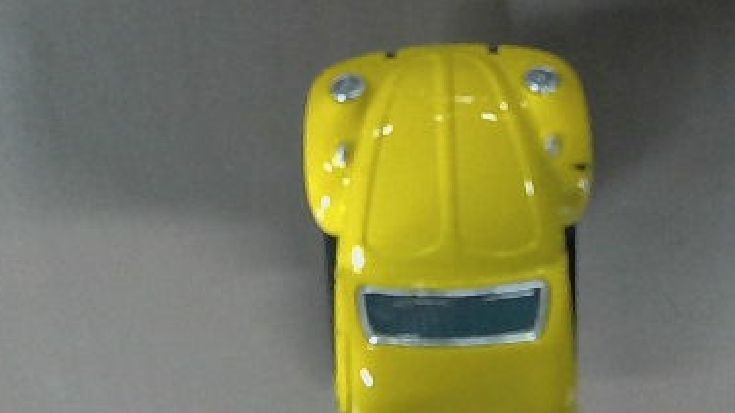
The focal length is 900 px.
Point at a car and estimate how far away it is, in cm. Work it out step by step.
Position in the image: (446, 151)
Edges: (334, 329), (574, 313)
Size in the image = √((574 - 334)² + (329 - 313)²) = 241 px
Real size ≈ 3.8 cm
Distance = focal length × real size / size in the image = 900 × 3.8 / 241 = 14.2 cm
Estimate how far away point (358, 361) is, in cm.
14.2
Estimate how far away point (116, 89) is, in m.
0.206
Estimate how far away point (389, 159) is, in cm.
14.0
